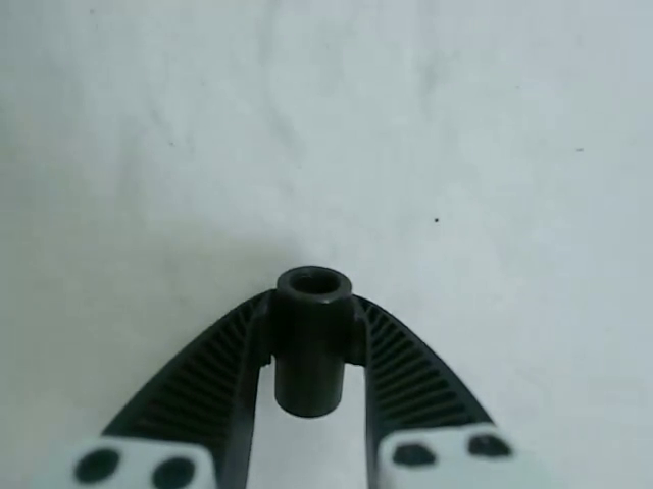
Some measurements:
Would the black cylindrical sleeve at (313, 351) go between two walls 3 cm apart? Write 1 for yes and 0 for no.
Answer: 1
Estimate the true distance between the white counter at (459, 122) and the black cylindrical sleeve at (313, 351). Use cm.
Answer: approx. 9 cm
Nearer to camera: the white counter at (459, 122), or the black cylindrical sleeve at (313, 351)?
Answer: the black cylindrical sleeve
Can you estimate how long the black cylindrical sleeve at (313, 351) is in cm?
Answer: approx. 4 cm
